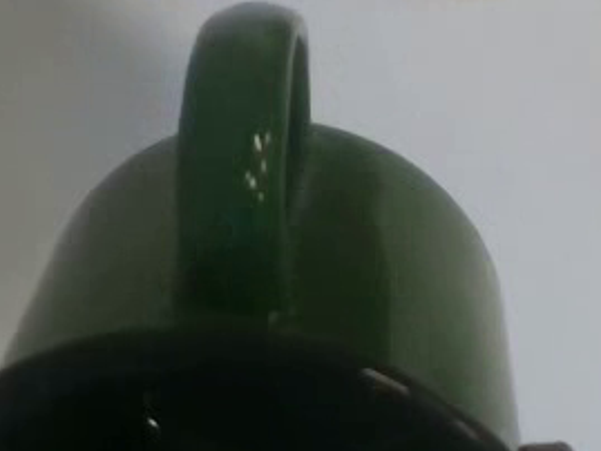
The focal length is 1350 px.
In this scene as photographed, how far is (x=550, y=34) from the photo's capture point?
1.165 feet

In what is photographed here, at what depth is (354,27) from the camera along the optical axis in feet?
1.18

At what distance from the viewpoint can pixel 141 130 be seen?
37.4 centimetres

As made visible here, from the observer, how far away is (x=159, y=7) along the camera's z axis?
1.200 ft

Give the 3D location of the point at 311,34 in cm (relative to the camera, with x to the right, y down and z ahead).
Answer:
(0.3, -5.1, 36.2)

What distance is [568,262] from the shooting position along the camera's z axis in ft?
1.21

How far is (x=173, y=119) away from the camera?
0.37 metres

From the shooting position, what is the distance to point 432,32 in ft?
1.18

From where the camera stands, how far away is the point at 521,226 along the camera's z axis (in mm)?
367

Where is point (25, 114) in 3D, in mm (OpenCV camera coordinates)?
(-76, -31, 377)

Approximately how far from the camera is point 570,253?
0.37 m

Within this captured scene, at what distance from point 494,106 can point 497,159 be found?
1.4 centimetres

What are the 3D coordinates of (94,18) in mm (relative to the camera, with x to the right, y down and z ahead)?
(-56, -56, 368)
